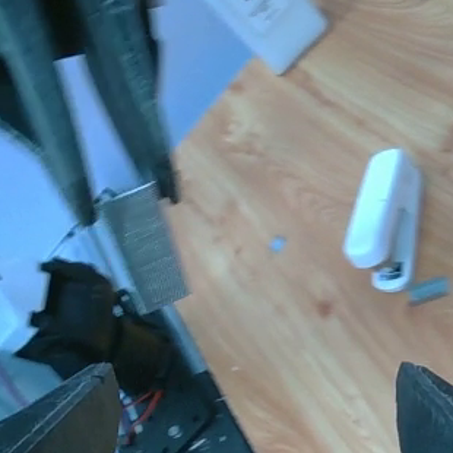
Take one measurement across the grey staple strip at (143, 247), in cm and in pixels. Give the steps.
Actual span ~ 1.1 cm
Edges: (121, 255), (171, 238)
Span in pixels = sqrt((171 - 121)**2 + (255 - 238)**2) = 53 px
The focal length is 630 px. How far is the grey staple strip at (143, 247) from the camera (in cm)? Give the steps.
Distance from the camera = focal length * actual span / span in pixels = 630 * 1.1 / 53 = 13.1 cm
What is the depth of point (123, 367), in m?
0.542
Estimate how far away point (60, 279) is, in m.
0.501
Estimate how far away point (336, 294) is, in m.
0.503
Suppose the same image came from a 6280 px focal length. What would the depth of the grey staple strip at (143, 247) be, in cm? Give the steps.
Distance from the camera = focal length * actual span / span in pixels = 6280 * 1.1 / 53 = 130.3 cm
